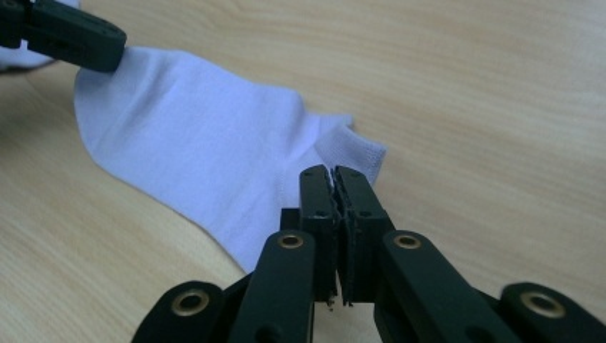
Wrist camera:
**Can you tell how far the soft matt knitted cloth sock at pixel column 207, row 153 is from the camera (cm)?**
16.0

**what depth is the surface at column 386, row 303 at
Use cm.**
7.1

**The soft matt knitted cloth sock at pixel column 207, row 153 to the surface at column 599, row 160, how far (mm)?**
187

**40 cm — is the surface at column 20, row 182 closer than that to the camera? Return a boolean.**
True

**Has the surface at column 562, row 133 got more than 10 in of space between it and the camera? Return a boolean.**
False

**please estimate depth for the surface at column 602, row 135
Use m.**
0.150

